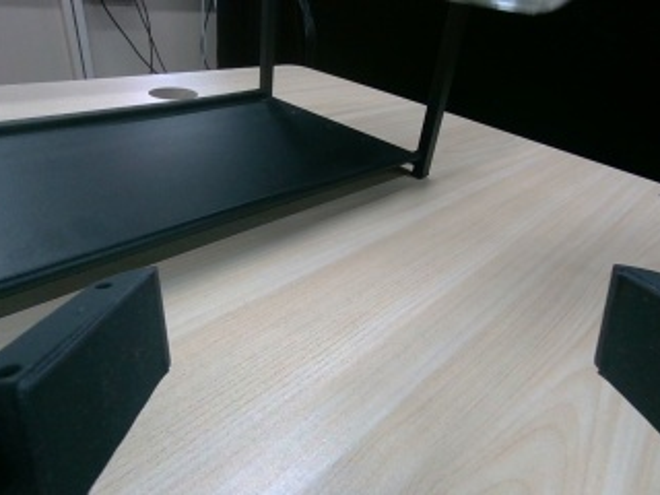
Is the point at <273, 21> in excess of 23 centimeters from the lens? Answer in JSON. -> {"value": true}
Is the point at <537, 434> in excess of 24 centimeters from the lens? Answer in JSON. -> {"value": false}
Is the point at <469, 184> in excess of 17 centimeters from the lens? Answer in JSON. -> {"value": true}
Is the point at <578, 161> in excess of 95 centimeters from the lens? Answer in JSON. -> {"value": false}
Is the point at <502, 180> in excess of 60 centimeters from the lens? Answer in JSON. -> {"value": false}
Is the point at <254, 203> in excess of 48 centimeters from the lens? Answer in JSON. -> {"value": false}
